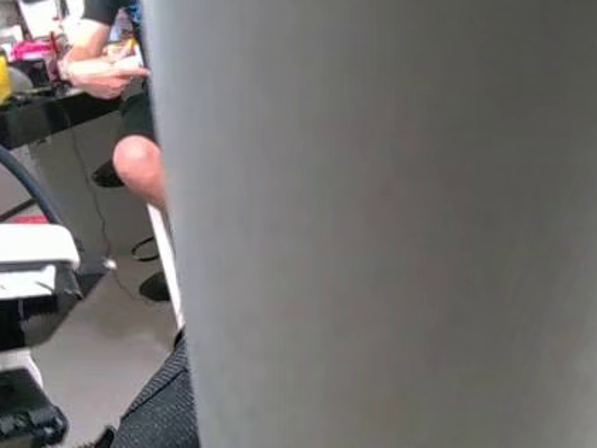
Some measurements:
How far is the spot at pixel (x=6, y=389) from where the picture was taken (inches)? 7.5 inches.
Which one's nearer, the spot at pixel (x=30, y=284) or the leg near (x=426, y=233)? The leg near (x=426, y=233).
What's the depth to the spot at pixel (x=444, y=350) (inches)? 1.9 inches.
How much more distant than the spot at pixel (x=372, y=241) is the spot at pixel (x=12, y=407) (inches)? 5.7 inches.
Find which of the spot at pixel (x=7, y=409) and the spot at pixel (x=562, y=207) lies farther from the camera. The spot at pixel (x=7, y=409).
What's the straight distance from the leg near (x=426, y=233) over to the spot at pixel (x=444, y=350) (inches)? 0.4 inches.
How far is it from the spot at pixel (x=12, y=407) over to the spot at pixel (x=562, y=207) (inches)? 7.7 inches.
